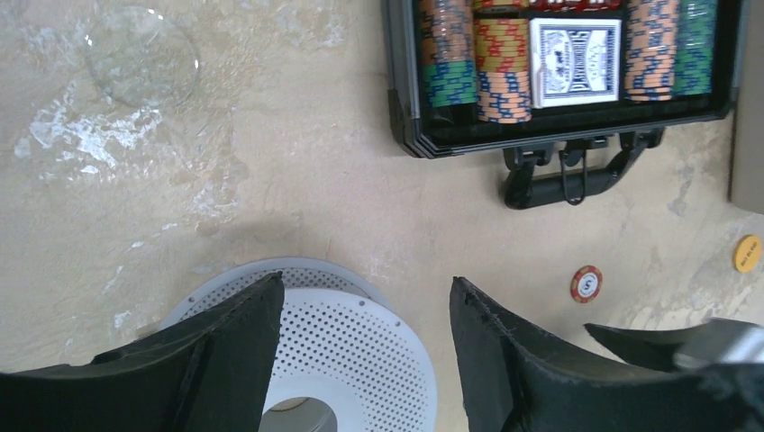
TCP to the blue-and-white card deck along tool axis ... 22.4 centimeters
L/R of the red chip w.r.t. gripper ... Right
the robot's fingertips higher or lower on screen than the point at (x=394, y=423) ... Higher
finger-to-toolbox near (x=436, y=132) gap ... 14.8 centimeters
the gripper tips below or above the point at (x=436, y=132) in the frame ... Below
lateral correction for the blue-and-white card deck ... Right
